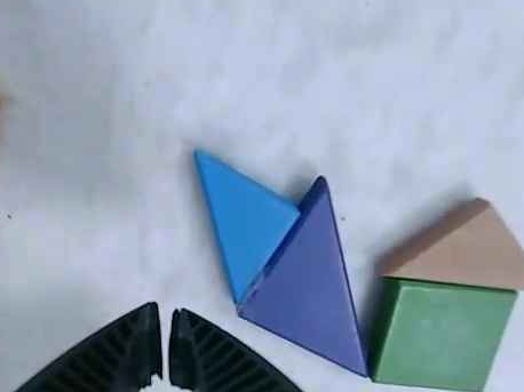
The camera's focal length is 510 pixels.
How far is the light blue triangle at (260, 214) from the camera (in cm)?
14.0
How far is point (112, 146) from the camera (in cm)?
14.6
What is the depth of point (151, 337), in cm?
12.0
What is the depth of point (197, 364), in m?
0.109
